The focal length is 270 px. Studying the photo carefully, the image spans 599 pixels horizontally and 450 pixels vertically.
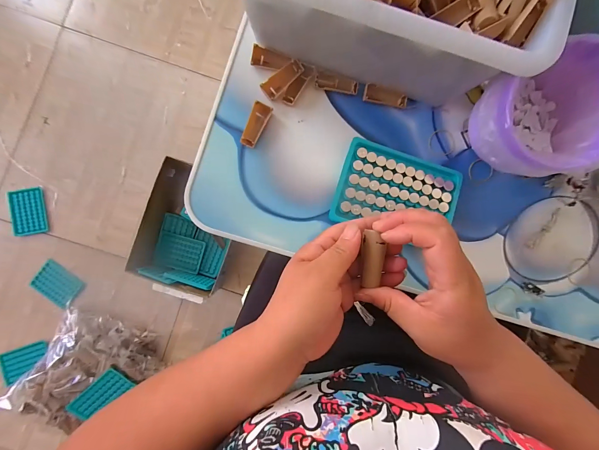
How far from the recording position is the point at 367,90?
0.311 metres

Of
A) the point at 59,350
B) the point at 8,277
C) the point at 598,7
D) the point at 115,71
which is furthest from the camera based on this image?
the point at 115,71

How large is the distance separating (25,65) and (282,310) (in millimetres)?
1235

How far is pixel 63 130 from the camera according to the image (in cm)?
84.4

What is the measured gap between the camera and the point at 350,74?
0.310 m

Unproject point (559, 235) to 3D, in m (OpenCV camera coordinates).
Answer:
(0.310, 0.013, 0.321)

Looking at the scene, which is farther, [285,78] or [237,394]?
[285,78]

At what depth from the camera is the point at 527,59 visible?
0.208 m

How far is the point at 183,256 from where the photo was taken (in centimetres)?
78.2

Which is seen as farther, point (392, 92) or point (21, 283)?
point (21, 283)

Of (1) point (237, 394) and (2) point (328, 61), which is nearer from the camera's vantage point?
(1) point (237, 394)

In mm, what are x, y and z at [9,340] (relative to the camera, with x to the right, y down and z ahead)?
(-851, 340, 789)

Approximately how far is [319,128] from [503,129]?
17.9 centimetres

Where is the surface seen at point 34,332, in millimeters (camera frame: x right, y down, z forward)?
(-800, 325, 810)

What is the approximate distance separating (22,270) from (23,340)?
0.213 metres

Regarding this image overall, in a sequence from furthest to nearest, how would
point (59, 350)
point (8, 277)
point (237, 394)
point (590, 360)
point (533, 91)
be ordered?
point (8, 277), point (59, 350), point (590, 360), point (533, 91), point (237, 394)

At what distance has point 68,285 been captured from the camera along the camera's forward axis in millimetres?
818

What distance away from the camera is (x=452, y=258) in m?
0.184

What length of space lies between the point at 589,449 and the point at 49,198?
1.201 metres

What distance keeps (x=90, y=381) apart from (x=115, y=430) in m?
0.619

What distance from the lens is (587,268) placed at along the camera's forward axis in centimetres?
32.1

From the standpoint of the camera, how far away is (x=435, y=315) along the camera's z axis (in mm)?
199

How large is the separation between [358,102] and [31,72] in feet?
3.704
